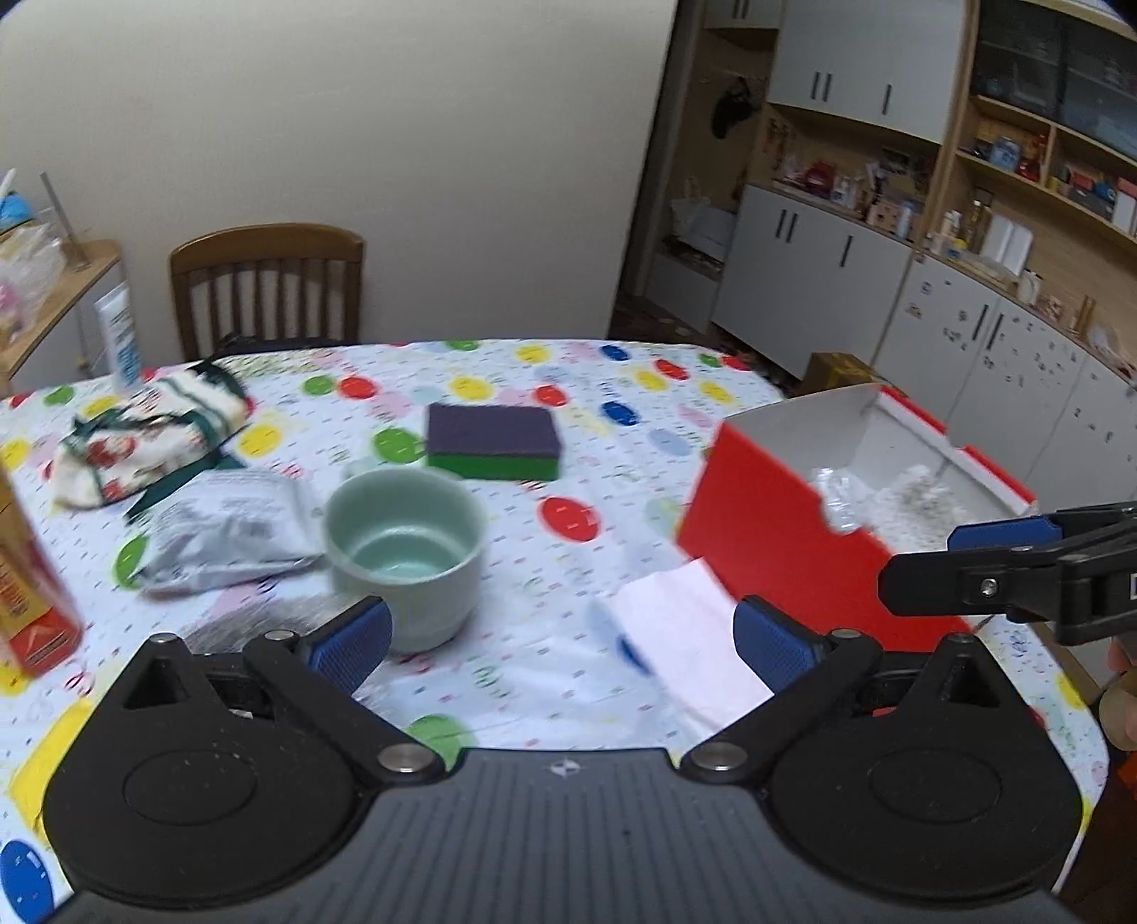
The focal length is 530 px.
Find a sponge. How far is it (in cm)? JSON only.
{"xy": [483, 441], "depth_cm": 39.1}
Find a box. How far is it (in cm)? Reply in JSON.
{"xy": [755, 521], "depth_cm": 30.9}
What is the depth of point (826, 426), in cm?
42.4
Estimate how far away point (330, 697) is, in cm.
6.9
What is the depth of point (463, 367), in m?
0.539
